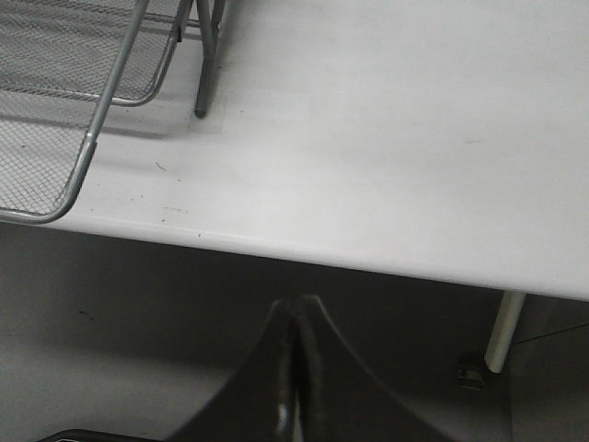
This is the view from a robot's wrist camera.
Prompt: Work out how far the surface at [278, 163] is from the camera's viewpoint. I need it in inches.
Response: 15.3 inches.

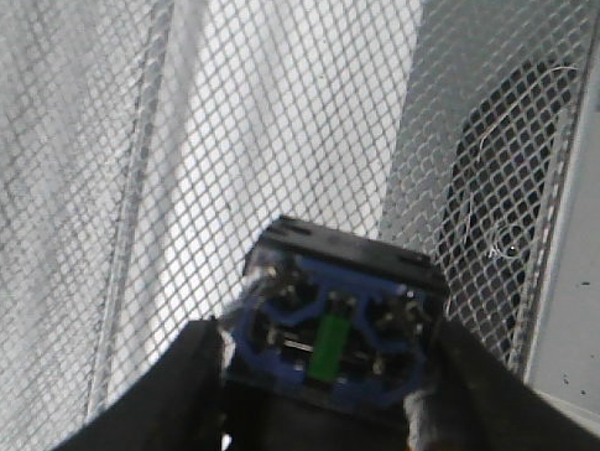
Prompt: Work out how far the surface at [235, 0] is from the camera's viewpoint. I need it in inches.
Response: 9.5 inches.

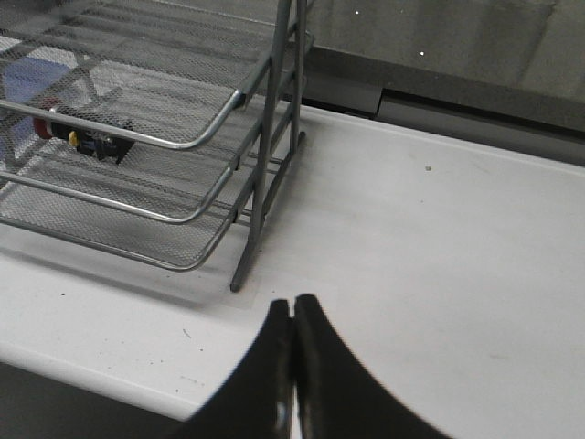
Prompt: Work out how far the surface at [549, 278] is from the camera's viewpoint. I need it in inches.
Response: 18.7 inches.

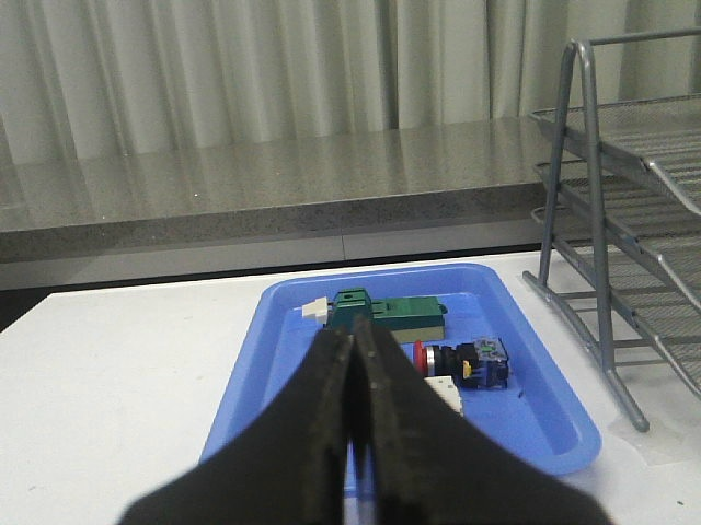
Prompt: Work out how far the surface at [317, 233] is from the camera's viewpoint. I need it in inches.
Response: 28.7 inches.

